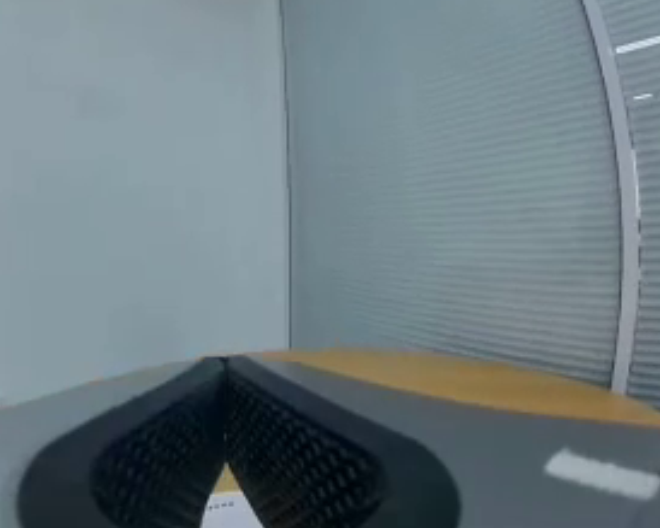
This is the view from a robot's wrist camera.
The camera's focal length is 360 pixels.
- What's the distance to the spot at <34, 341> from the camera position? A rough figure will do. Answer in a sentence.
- Seen from the camera, the spot at <34, 341> lies at a depth of 1.1 m.
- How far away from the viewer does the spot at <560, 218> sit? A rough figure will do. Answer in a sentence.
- Judging by eye, the spot at <560, 218> is 0.8 m from the camera.
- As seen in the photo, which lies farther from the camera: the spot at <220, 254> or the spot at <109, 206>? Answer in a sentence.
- From the camera's viewpoint, the farther of the spot at <220, 254> and the spot at <109, 206> is the spot at <220, 254>.
